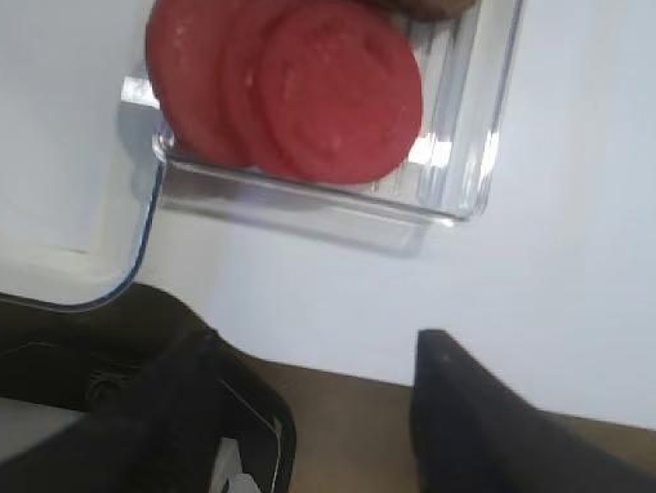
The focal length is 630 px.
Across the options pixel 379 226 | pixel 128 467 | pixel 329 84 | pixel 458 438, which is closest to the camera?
pixel 128 467

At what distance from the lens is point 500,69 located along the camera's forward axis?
0.308m

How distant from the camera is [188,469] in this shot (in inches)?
3.79

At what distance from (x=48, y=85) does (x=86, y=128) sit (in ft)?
0.085

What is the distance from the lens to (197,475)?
0.102m

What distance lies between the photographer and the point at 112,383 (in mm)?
913

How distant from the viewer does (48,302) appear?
0.840 feet

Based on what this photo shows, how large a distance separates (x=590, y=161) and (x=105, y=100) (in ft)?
0.760

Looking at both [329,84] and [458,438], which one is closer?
[458,438]

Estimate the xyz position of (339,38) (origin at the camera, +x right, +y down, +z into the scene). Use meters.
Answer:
(0.005, -0.088, 0.268)

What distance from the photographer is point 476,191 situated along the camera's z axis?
302 mm

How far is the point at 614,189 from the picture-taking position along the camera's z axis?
0.309 m

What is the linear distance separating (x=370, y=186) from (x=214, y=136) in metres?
0.082

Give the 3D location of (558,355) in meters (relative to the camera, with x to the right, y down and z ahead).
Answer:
(0.109, 0.051, 0.299)

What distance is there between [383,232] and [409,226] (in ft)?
0.042

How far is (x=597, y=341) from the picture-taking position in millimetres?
301

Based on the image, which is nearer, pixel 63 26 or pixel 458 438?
pixel 458 438

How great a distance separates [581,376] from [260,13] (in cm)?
21.8

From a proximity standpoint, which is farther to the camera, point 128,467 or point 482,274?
point 482,274

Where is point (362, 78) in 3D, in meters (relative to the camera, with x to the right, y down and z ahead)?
(0.015, -0.073, 0.275)

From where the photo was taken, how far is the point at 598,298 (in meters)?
0.303

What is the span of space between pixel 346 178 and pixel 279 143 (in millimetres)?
34

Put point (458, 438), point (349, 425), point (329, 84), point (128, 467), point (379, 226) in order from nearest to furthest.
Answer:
point (128, 467) → point (458, 438) → point (329, 84) → point (379, 226) → point (349, 425)
